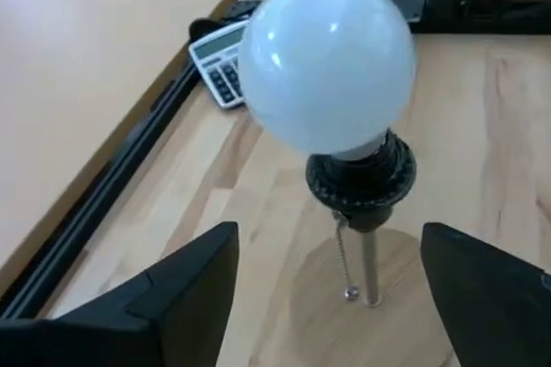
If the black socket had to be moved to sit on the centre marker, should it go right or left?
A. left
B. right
A
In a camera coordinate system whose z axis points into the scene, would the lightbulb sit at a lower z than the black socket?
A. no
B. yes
B
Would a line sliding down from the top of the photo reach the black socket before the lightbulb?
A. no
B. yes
A
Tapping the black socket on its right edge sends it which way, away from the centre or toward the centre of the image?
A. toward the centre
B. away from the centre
A
